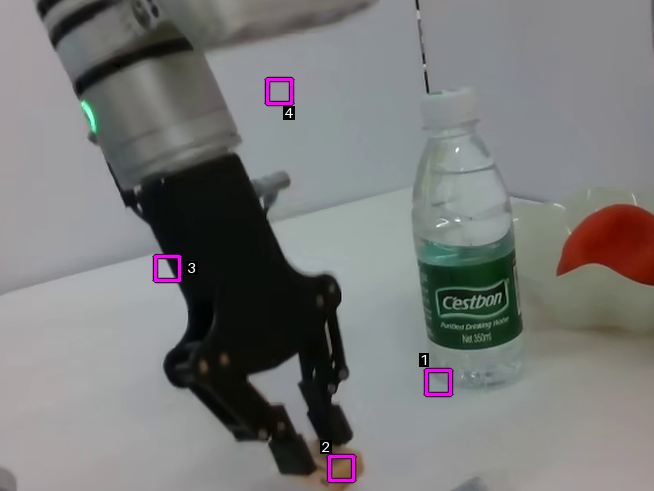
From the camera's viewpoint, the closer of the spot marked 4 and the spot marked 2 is the spot marked 2.
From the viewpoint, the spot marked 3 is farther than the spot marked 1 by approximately 363mm.
